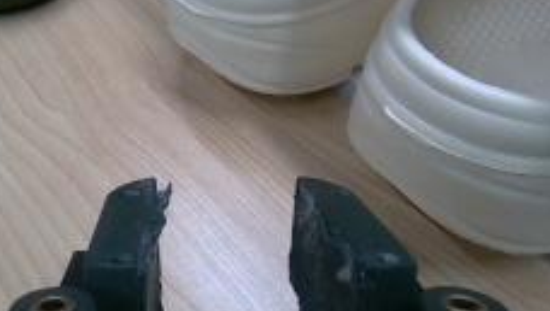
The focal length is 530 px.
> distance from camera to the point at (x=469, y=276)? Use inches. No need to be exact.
7 inches.
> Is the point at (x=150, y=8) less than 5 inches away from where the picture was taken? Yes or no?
No.
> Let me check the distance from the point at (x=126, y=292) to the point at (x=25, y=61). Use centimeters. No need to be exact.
22 centimeters.
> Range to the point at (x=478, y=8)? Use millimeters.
188 millimeters.
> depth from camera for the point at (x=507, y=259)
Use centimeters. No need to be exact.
19 centimeters.
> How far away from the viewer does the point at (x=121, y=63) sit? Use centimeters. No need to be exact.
25 centimeters.
